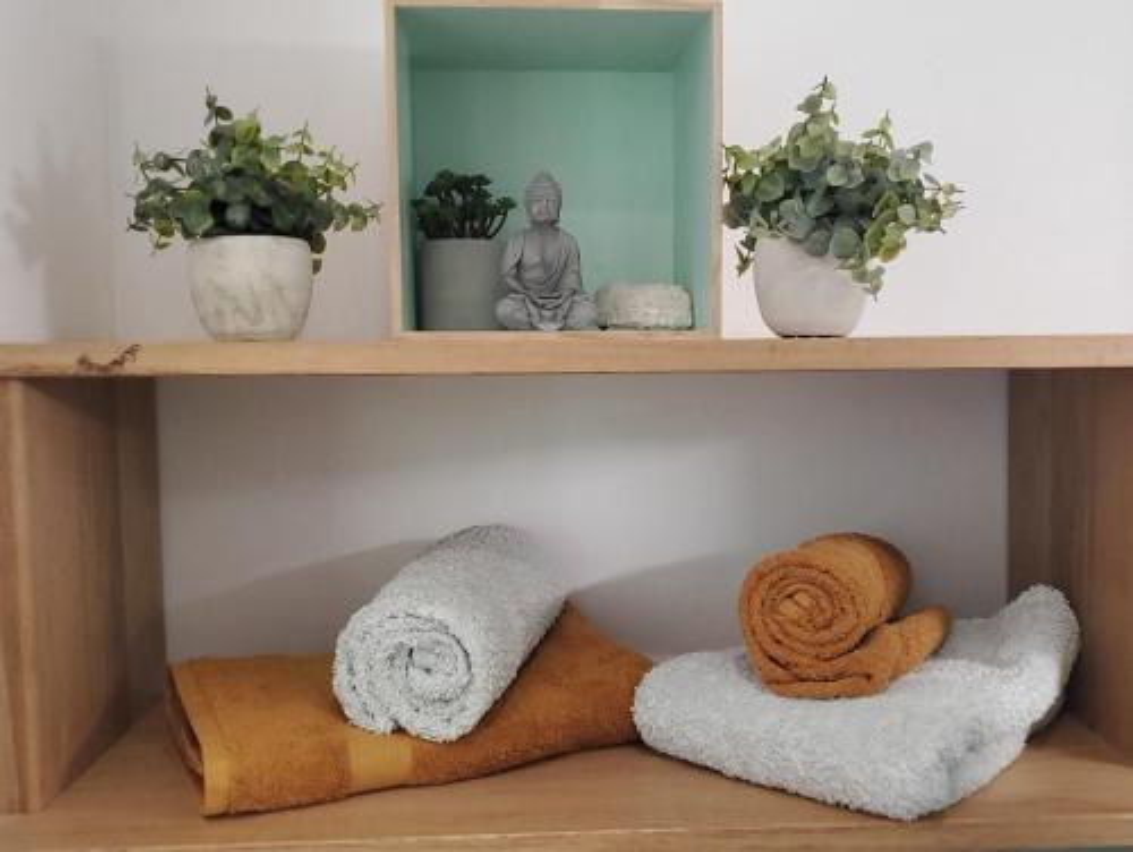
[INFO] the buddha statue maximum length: 0.12 m
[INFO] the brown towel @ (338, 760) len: 0.34 m
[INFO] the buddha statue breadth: 0.06 m
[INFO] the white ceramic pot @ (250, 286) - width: 0.09 m
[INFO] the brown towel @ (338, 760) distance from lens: 1.22 m
